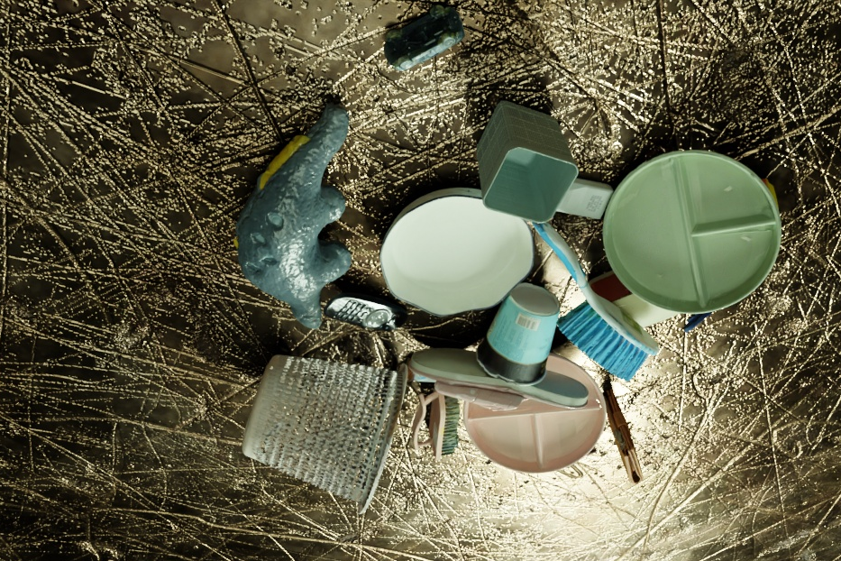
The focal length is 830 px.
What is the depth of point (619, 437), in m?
1.38
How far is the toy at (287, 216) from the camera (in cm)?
102.2
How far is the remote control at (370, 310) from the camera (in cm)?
115.2
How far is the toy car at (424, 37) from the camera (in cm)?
88.3
